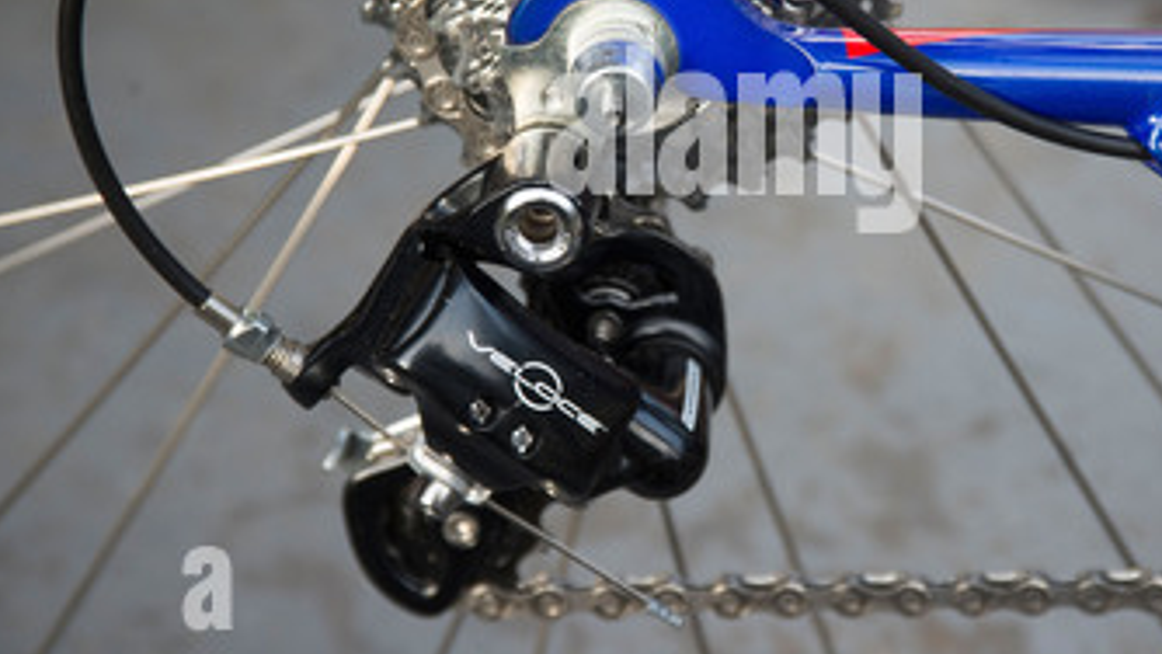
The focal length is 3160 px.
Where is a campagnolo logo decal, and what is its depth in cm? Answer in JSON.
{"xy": [537, 387], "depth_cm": 56.4}
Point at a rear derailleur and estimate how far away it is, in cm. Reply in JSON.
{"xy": [520, 377], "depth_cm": 56.2}
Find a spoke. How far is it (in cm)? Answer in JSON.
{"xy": [203, 391], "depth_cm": 63.3}
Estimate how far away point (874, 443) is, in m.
0.843
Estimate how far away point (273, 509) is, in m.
0.809
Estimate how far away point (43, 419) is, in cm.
82.7
